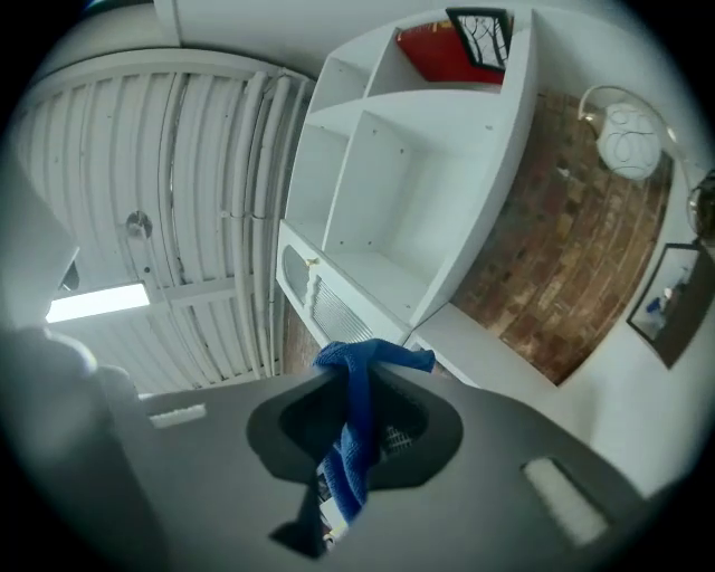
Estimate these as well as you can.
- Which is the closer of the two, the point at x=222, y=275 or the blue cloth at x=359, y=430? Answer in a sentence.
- The blue cloth at x=359, y=430 is the nearer one.
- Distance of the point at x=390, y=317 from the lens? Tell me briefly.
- Close to 34.1cm.
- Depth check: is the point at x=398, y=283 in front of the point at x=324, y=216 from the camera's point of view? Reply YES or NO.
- YES
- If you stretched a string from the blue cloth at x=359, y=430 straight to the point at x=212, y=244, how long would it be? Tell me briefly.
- Just about 173.1cm.
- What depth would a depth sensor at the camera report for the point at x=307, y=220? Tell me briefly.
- Maybe 70.7cm.
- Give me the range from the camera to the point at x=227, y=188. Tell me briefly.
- Somewhere near 103.9cm.
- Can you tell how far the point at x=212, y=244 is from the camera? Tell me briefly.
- 118.8cm or so.
